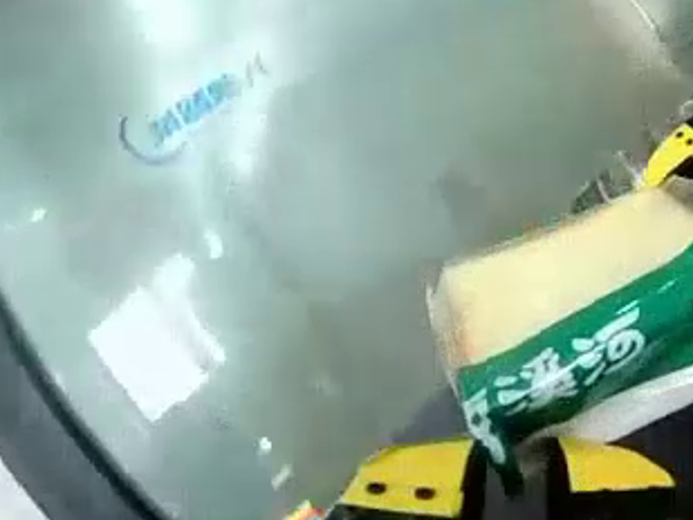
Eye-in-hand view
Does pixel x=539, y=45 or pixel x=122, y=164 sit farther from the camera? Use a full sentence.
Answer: Comparing pixel x=539, y=45 with pixel x=122, y=164, the object at greater depth is pixel x=539, y=45.
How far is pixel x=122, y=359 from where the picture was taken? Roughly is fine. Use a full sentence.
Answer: Pixel x=122, y=359 lies at roughly 58 centimeters from the camera.
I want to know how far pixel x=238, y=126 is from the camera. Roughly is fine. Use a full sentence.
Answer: The z-distance from the camera to pixel x=238, y=126 is 67 centimeters.
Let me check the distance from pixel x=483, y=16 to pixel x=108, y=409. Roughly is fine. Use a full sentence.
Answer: The distance of pixel x=483, y=16 from pixel x=108, y=409 is about 93 centimeters.
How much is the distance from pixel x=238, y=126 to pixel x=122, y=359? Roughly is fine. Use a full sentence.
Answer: The vector from pixel x=238, y=126 to pixel x=122, y=359 has a length of 36 centimeters.
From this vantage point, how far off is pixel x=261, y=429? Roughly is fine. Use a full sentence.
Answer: From the viewpoint of this photo, pixel x=261, y=429 is 60 centimeters away.
